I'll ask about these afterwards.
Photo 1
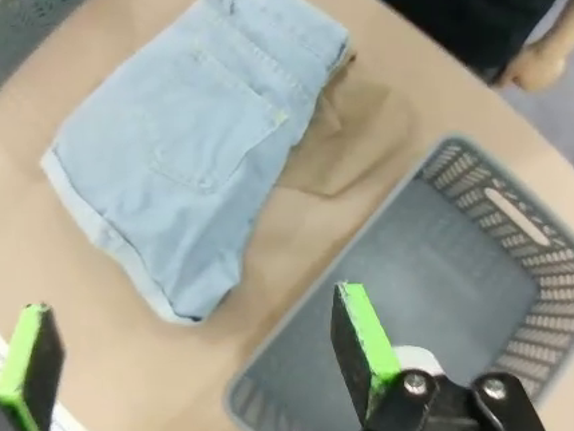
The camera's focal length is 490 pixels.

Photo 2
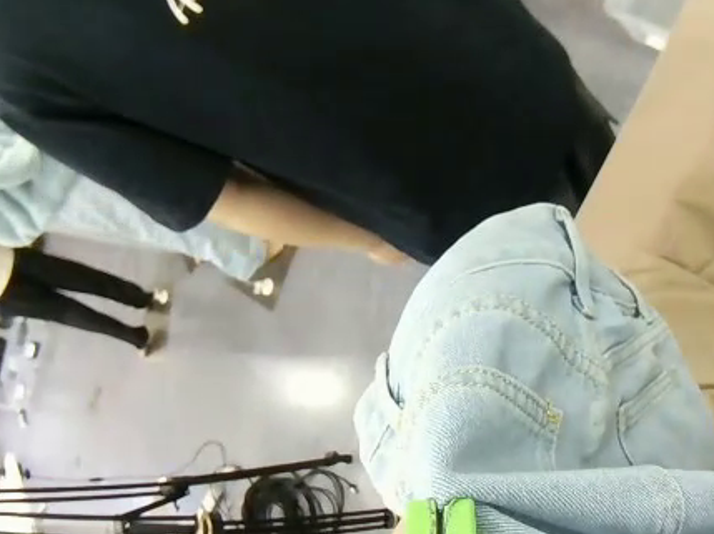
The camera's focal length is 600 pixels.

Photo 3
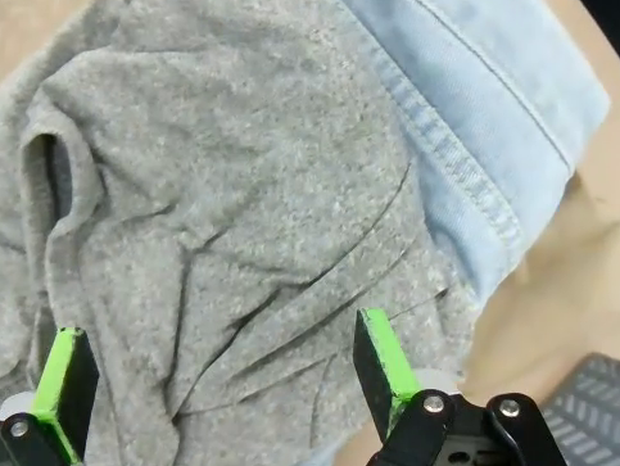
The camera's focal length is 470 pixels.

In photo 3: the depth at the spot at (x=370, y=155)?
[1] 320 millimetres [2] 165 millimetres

2

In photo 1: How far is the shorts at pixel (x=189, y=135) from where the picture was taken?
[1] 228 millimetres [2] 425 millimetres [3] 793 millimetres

2

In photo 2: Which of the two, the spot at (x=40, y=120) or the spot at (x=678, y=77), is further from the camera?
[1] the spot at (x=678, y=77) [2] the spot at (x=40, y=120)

1

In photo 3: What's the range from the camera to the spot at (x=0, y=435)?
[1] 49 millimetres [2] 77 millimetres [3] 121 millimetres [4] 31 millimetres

2

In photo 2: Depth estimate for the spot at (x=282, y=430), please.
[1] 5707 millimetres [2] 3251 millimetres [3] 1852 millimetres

3

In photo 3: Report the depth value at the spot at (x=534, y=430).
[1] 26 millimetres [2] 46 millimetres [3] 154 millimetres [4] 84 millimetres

4

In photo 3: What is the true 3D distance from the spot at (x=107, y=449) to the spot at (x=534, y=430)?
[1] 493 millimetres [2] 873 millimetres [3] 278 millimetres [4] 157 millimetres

4

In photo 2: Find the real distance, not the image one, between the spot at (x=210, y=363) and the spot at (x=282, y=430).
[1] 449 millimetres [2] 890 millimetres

1

